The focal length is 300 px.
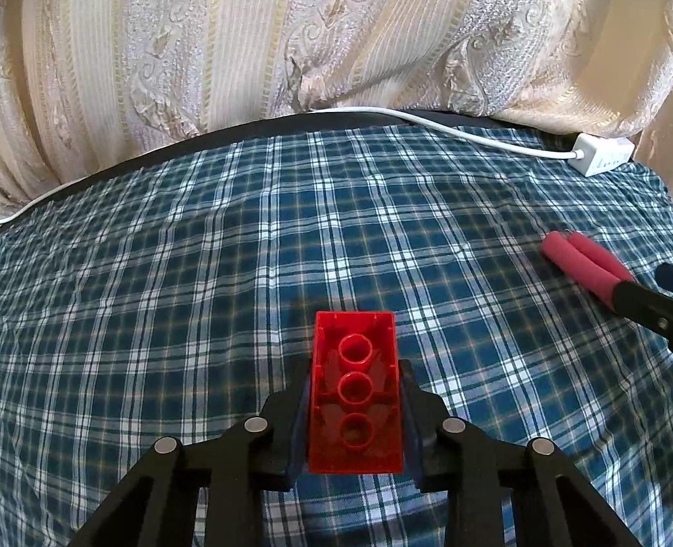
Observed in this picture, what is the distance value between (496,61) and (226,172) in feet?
0.88

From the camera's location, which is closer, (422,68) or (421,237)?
(421,237)

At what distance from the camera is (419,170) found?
0.752 feet

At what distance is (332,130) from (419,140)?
8.6 centimetres

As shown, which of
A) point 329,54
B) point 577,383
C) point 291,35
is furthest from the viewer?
point 329,54

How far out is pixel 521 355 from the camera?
5.01 inches

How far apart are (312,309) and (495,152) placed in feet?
0.81

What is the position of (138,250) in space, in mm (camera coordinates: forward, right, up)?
(184, -142, 18)

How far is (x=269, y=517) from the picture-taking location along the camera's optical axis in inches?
3.42

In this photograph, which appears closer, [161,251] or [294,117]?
[161,251]

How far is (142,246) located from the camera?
186 millimetres

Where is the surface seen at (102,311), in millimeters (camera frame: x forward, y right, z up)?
(152, -151, -22)

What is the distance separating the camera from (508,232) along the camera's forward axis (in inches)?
7.20

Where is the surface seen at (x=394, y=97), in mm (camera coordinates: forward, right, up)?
(290, 61, 194)

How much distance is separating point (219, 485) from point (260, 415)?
0.100ft

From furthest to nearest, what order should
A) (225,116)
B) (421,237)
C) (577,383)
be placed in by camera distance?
(225,116), (421,237), (577,383)

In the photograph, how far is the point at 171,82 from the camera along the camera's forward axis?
0.23 m

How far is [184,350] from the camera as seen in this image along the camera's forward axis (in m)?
0.14

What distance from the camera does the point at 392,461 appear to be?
87 millimetres

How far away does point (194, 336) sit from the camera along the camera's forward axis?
141 mm

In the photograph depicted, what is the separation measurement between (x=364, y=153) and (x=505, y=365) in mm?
199

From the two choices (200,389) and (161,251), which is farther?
(161,251)

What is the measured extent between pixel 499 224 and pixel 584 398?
0.13 metres
